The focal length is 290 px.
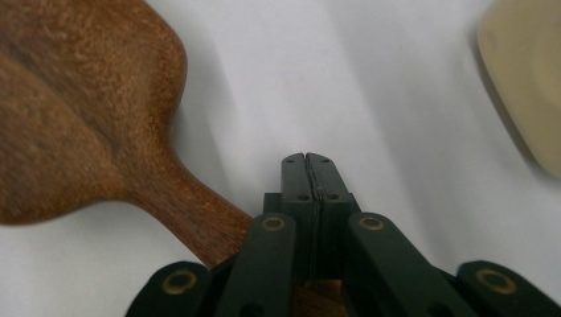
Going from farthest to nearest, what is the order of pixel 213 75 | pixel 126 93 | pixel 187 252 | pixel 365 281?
pixel 213 75 → pixel 187 252 → pixel 126 93 → pixel 365 281

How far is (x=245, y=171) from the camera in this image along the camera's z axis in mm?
116

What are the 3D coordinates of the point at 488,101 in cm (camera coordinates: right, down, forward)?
(8.8, -2.4, 12.1)

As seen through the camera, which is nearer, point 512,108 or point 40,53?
point 40,53

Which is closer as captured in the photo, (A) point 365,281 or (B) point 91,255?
(A) point 365,281

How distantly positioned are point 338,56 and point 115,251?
4.75 inches

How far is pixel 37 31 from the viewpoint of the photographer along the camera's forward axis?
0.249ft

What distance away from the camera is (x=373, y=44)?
12.6 cm

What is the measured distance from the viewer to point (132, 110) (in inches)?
3.22

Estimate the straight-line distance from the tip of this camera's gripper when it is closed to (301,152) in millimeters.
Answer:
10

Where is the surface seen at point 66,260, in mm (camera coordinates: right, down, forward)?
(-82, 39, 109)

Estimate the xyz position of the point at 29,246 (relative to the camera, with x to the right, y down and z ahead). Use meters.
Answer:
(-0.097, 0.034, 0.110)

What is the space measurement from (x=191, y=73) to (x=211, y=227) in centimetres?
7.2

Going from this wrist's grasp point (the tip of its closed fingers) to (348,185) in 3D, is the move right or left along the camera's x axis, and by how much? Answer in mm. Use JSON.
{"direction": "right", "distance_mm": 18}

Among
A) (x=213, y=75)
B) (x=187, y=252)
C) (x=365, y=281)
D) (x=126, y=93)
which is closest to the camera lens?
(x=365, y=281)

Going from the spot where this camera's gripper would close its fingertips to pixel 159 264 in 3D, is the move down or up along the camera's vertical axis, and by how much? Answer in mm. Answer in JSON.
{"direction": "down", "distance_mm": 34}

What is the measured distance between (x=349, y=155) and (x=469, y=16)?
0.282 ft

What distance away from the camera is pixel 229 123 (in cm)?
11.9

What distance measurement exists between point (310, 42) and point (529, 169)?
104 mm

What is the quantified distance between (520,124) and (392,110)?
0.151ft

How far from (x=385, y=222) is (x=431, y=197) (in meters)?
0.056

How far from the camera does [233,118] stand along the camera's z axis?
0.120 meters

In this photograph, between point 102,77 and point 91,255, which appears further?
point 91,255

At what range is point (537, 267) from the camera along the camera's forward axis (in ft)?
0.355

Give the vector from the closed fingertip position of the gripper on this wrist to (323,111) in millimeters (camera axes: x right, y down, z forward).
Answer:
(9, -26, 8)

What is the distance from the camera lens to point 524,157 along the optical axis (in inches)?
4.56

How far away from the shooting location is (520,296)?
5.0 cm
